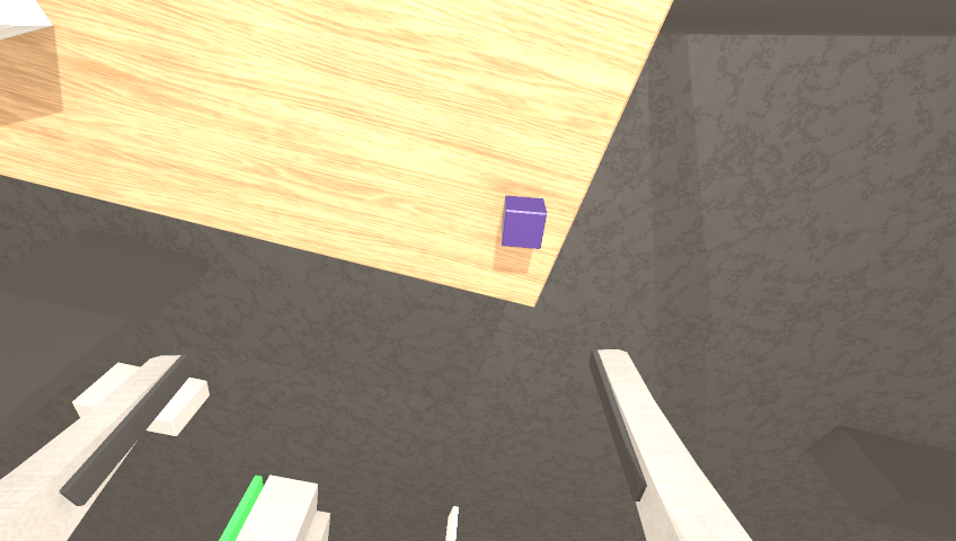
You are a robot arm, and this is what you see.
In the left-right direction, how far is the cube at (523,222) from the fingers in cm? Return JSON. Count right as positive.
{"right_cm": 5.1}
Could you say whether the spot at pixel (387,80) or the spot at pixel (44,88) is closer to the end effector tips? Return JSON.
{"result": "spot at pixel (387,80)"}
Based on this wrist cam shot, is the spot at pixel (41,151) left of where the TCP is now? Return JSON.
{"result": true}
